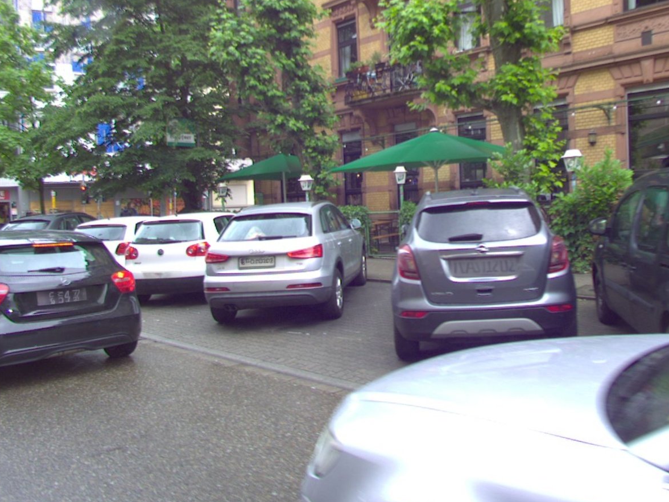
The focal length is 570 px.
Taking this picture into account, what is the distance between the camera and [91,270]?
5.92 metres

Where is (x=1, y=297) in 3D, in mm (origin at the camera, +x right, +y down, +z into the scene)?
(-2958, 397, 5342)

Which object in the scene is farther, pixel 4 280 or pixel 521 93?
pixel 521 93

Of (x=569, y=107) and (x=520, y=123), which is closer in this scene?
(x=520, y=123)

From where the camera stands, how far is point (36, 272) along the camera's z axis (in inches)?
213

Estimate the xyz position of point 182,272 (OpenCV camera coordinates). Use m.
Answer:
(-2.41, 0.32, 9.34)

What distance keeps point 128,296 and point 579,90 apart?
38.1 ft

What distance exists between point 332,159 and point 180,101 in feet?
20.4

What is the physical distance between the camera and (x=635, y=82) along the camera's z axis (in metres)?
12.3

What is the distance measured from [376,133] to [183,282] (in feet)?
33.8

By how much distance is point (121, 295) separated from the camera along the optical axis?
6.11 meters

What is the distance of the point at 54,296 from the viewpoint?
5.62 meters

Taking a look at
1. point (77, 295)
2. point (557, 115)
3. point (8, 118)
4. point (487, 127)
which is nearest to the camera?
point (77, 295)

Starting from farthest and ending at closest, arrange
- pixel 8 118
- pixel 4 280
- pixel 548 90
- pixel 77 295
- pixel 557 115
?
pixel 8 118, pixel 557 115, pixel 548 90, pixel 77 295, pixel 4 280

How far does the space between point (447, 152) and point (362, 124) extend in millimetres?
5365

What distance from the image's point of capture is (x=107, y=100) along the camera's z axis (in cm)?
1650

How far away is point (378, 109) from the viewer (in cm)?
1732

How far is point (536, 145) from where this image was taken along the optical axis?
1135cm

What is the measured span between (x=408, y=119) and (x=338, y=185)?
3.15 meters

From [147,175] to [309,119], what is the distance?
737cm

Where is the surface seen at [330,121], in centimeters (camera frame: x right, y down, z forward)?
(-9, -359, 1598)

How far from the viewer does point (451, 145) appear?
13.2 meters

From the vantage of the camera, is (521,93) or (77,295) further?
(521,93)
